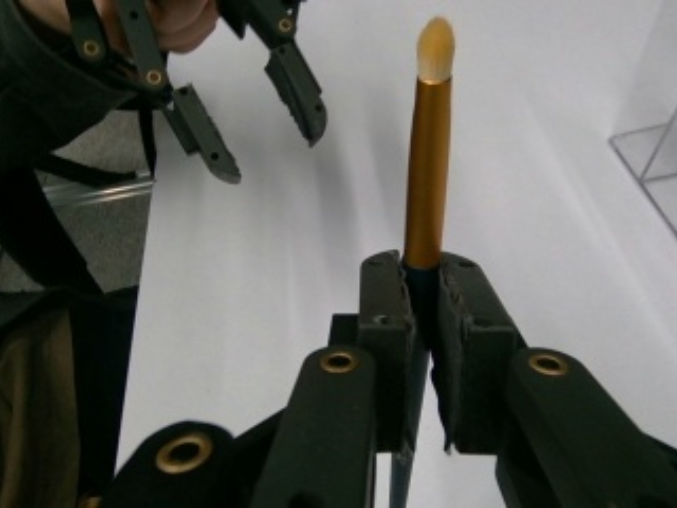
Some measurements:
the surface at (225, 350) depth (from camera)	0.257 metres
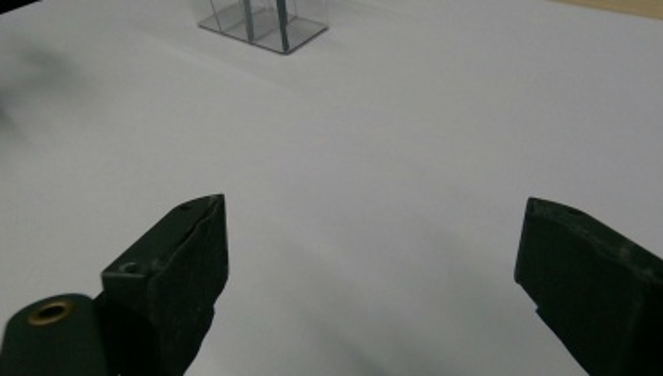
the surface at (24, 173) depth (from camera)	0.263 metres
